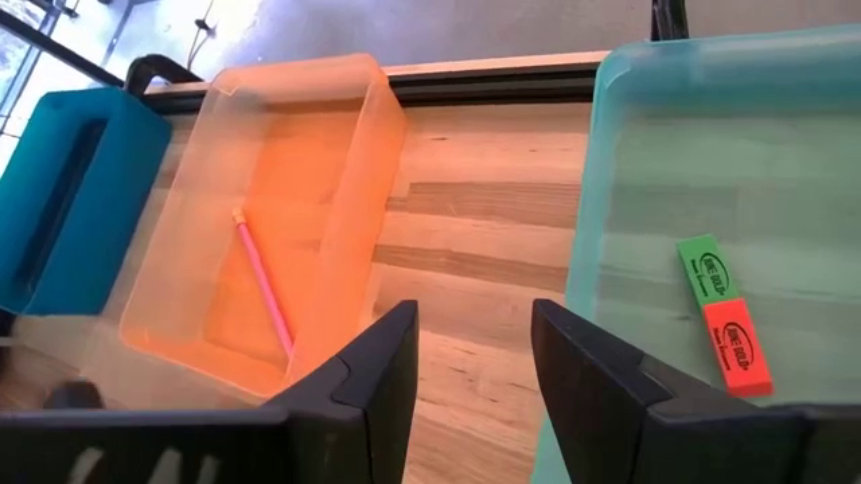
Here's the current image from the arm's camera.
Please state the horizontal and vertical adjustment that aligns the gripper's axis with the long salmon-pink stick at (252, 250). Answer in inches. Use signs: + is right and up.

-7.2, -3.6

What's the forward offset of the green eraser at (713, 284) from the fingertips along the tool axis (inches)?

4.9

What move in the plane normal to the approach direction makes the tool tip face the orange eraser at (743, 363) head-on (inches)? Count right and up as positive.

+5.9, -3.3

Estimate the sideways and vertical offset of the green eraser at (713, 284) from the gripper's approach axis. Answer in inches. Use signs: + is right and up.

+5.7, -2.1

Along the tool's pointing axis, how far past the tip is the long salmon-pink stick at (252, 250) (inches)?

10.8

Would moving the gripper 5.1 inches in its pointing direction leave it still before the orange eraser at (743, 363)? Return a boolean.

False

